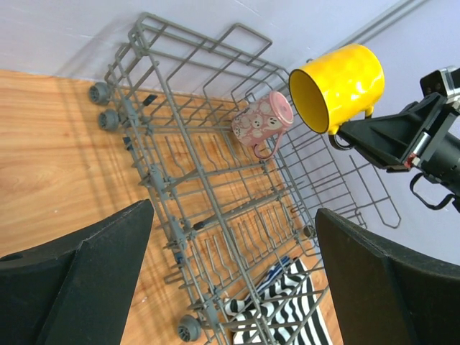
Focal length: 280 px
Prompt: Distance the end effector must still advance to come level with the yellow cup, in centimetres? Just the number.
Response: 20.2

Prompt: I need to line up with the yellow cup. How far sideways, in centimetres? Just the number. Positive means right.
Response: 11.5

